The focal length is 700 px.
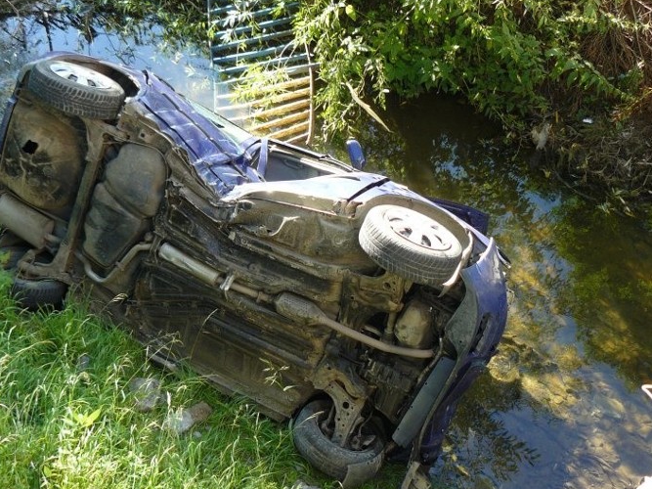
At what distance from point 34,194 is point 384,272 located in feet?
7.34

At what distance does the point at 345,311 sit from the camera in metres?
3.88

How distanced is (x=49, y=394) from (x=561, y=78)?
6.65 m

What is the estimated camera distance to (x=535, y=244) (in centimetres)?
675

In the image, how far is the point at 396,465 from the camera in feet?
14.1

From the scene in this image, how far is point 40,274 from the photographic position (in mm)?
4307

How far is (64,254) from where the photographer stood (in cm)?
429

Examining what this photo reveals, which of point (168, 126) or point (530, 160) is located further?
point (530, 160)

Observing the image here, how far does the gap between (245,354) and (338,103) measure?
3865 millimetres

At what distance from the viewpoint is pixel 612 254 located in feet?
22.6

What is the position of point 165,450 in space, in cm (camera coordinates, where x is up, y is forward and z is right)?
(-101, 338, -78)

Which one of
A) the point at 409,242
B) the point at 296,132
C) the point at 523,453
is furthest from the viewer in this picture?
the point at 296,132

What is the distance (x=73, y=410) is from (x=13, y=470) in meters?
0.50

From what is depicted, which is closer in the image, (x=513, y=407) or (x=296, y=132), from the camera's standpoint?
(x=513, y=407)

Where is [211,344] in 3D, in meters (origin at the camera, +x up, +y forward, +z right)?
(-0.60, 4.14, -0.68)

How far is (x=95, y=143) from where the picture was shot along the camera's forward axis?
4.07m

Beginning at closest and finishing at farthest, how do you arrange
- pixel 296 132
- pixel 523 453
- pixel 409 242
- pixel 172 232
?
1. pixel 409 242
2. pixel 172 232
3. pixel 523 453
4. pixel 296 132

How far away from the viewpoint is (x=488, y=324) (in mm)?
3649

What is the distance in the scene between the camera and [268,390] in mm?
4127

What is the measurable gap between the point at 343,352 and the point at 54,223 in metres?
2.02

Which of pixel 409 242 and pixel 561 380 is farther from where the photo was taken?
pixel 561 380

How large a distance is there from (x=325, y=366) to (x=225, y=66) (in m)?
4.91

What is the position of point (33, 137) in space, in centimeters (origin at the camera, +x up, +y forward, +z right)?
(65, 421, -177)
